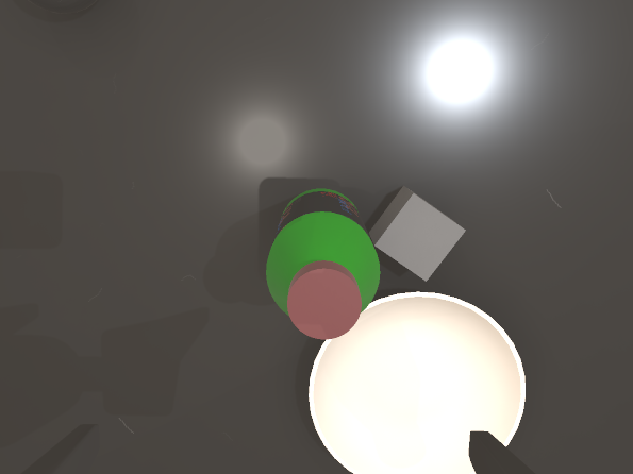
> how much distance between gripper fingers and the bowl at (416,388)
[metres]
0.298
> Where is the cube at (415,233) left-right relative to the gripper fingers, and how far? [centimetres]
right by 7.5
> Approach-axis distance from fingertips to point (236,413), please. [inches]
10.7
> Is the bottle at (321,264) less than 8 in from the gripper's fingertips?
yes
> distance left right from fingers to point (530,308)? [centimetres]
right by 16.3
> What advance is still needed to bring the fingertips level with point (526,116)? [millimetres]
259
